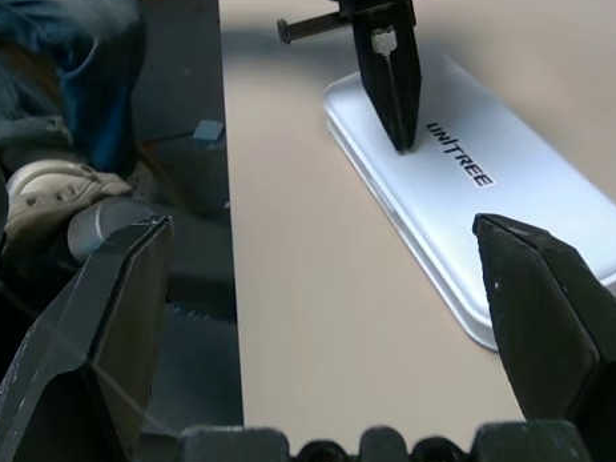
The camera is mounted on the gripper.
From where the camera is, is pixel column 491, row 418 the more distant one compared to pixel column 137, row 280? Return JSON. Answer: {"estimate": true}
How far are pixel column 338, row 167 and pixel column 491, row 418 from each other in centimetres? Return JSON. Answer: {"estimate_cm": 16.7}
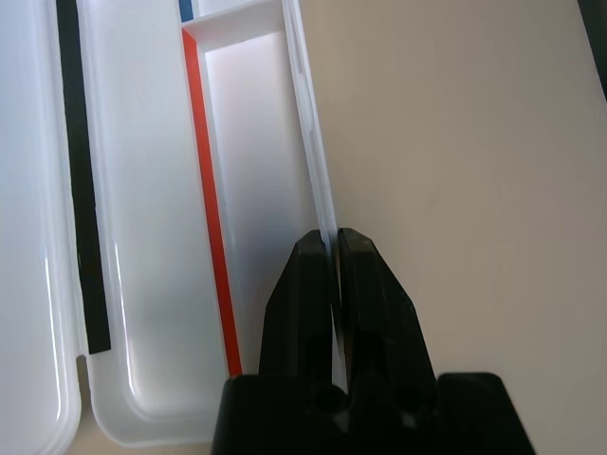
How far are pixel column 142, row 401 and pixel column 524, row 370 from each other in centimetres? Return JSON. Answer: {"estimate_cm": 12.5}
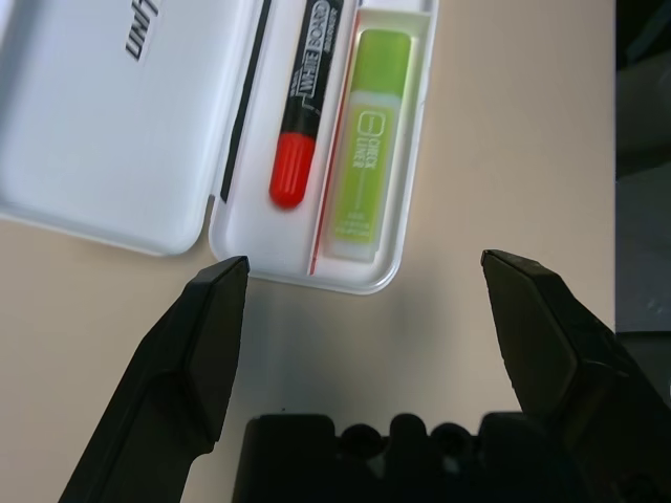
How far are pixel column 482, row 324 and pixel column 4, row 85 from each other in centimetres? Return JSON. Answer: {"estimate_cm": 19.2}
